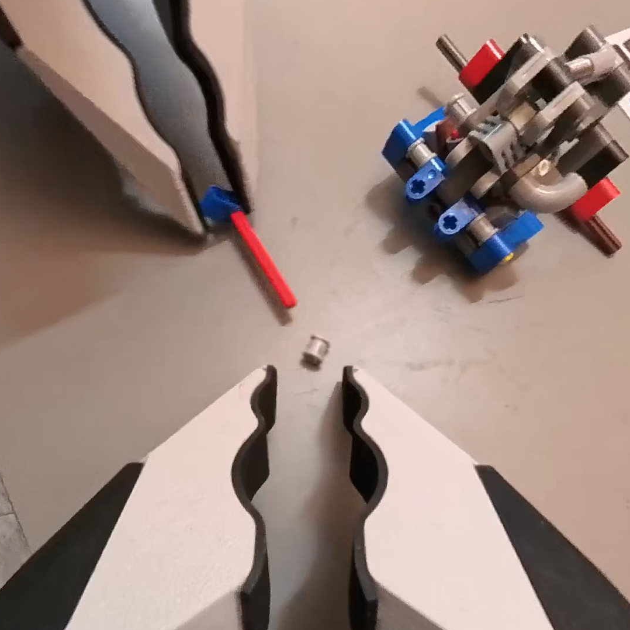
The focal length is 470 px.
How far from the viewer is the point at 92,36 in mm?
139

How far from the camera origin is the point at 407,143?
6.69 inches

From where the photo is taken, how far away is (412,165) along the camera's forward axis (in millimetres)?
175

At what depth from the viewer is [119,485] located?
0.082m

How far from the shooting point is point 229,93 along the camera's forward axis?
0.156 meters

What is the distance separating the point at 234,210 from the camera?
172mm

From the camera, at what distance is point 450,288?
0.177 metres

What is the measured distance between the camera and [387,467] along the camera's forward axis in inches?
3.47

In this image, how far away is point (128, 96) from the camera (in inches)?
5.73
